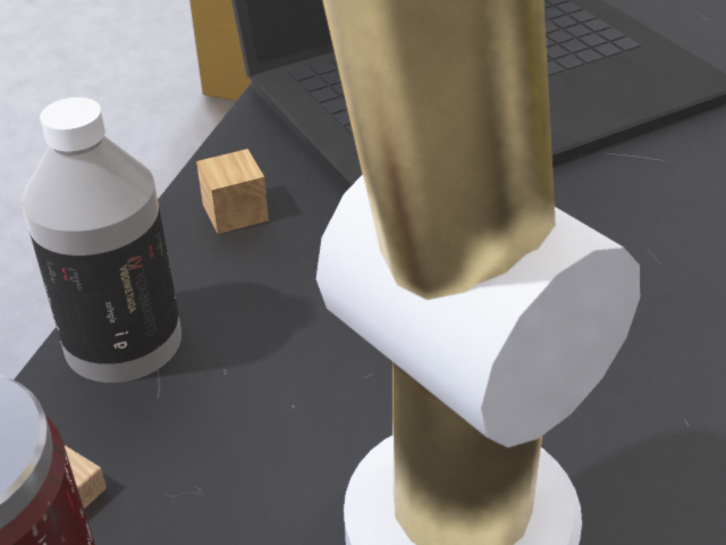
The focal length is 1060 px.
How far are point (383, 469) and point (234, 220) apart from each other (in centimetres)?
25.5

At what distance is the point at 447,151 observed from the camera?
0.316 meters

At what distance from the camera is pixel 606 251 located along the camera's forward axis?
0.366m

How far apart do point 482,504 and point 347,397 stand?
0.162m

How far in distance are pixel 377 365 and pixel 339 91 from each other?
28.6 cm

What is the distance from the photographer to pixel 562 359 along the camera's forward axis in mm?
384

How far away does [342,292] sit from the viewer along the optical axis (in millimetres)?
405

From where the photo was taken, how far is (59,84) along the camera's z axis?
7.081 feet

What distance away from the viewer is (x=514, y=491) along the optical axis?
44.7 centimetres

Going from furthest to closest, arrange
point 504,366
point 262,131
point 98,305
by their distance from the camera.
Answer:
point 262,131 → point 98,305 → point 504,366

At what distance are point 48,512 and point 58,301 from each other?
200 millimetres

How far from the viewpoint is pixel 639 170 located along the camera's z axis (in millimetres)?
753

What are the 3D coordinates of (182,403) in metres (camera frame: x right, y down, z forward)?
(-0.101, 0.073, 0.592)

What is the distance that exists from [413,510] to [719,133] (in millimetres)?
453

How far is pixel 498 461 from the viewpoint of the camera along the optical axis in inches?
16.87

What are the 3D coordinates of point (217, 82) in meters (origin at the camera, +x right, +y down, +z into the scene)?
(-0.285, -0.371, 2.075)

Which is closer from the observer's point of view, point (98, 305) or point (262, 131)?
point (98, 305)

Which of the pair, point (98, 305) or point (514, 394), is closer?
point (514, 394)

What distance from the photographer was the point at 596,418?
1.895 ft

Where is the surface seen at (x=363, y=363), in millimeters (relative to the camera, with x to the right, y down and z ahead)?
(0, 53, 613)

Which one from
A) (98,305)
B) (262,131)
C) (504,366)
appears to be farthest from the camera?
(262,131)

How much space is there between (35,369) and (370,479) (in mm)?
227
